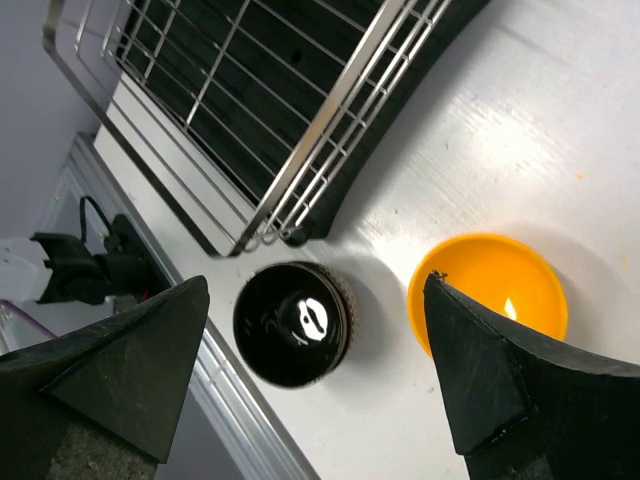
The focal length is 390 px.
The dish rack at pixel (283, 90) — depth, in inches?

Approximately 16.4 in.

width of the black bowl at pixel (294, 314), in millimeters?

I'd estimate 117 mm.

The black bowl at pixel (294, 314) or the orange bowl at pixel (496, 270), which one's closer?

Should be the orange bowl.

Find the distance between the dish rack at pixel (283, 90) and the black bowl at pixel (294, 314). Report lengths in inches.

Straight line: 9.3 in.

